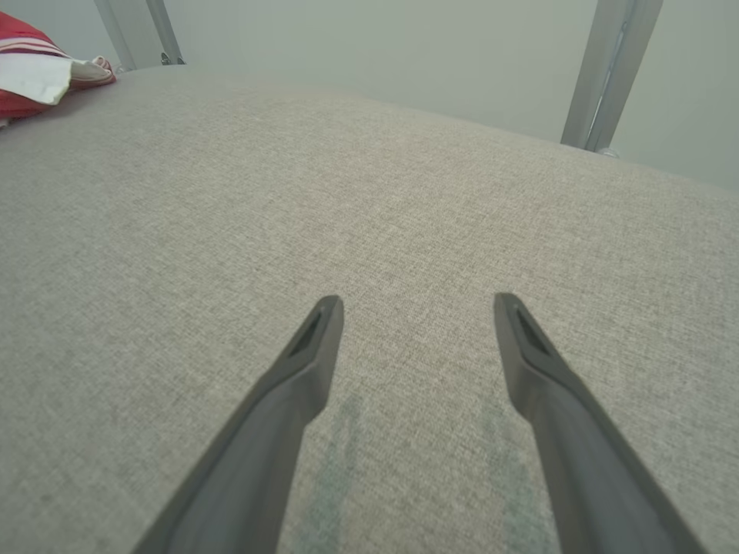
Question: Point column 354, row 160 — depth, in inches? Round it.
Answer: It's roughly 10 inches from the lens.

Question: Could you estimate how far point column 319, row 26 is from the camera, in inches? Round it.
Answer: About 25 inches.

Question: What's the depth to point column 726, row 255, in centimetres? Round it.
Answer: 17 centimetres from the camera.

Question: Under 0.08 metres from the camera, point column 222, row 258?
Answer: nope

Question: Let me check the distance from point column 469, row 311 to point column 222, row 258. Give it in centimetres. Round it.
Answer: Around 12 centimetres, point to point.

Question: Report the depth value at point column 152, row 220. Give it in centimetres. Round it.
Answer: Around 21 centimetres.

